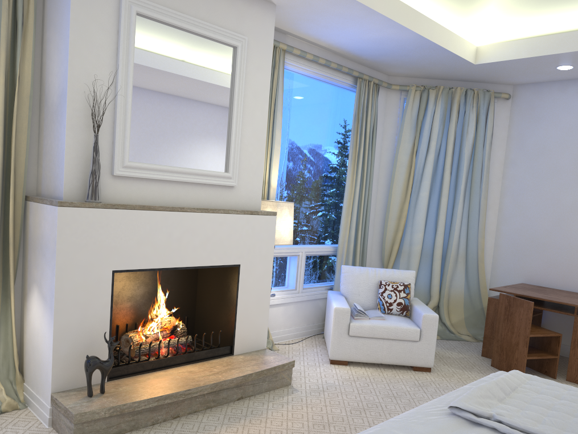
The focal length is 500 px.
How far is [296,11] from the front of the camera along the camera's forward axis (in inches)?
138

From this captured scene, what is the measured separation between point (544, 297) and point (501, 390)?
8.03 ft

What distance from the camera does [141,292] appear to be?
10.8 feet

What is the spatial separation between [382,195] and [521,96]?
1.63 meters

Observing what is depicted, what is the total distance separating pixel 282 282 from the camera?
4.28 metres

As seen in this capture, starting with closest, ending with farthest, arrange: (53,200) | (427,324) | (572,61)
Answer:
(53,200), (427,324), (572,61)

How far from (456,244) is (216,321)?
2673 millimetres

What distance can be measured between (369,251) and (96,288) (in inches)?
121

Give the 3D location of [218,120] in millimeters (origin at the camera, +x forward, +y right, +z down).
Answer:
(3175, -436, -597)

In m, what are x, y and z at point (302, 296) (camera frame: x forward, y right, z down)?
(4.42, 0.12, 0.70)

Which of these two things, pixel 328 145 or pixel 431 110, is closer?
pixel 328 145

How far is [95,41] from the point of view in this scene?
2.61 meters

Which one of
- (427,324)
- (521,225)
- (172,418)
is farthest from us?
(521,225)

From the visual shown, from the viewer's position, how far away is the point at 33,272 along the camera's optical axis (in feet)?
8.78

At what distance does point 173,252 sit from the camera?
292 centimetres

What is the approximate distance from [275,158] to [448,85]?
2155 mm

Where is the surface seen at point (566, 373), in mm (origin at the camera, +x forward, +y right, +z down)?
(4045, 2261, 1271)

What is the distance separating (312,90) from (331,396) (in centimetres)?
256

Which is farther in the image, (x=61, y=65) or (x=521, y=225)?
(x=521, y=225)

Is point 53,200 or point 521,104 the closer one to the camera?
point 53,200

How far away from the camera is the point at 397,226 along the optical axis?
5.00m

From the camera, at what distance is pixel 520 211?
4.90m

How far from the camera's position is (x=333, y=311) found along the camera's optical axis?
378 centimetres
